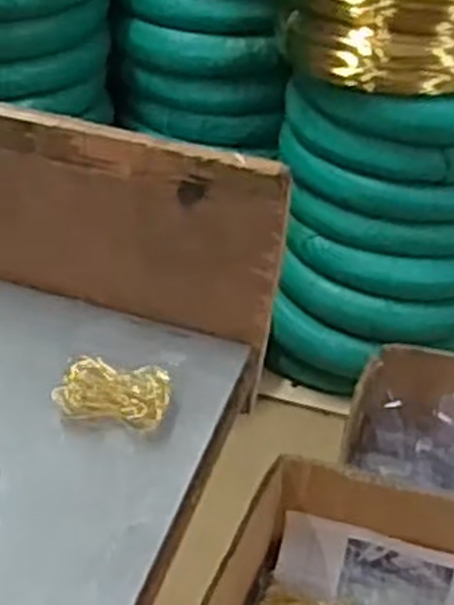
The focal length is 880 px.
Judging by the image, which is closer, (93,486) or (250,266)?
(93,486)

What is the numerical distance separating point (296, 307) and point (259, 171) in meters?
1.203

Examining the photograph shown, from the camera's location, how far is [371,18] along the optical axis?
157.3 cm

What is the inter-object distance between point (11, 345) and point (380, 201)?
3.690 feet

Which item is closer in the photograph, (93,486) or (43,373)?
(93,486)

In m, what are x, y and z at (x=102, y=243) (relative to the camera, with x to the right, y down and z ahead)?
(-0.092, -0.043, 0.649)

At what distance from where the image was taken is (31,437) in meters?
0.560

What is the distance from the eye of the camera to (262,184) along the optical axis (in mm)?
578

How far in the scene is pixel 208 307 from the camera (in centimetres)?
65.5

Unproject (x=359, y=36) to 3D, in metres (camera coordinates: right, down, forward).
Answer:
(0.215, -0.442, 1.578)

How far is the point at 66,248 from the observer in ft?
2.183

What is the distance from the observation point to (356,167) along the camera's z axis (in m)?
1.648

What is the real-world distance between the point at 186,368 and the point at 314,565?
0.223 meters

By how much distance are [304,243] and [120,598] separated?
51.59 inches

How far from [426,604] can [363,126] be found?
1.072 meters

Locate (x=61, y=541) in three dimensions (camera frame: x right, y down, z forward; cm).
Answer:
(-9.6, 13.9, 49.4)

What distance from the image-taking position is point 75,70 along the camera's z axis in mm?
1803

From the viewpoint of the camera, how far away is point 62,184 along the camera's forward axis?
62.8cm

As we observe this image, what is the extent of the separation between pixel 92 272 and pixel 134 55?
4.144 feet

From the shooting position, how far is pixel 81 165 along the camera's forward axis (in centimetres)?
60.9

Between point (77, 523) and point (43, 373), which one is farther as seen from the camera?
point (43, 373)
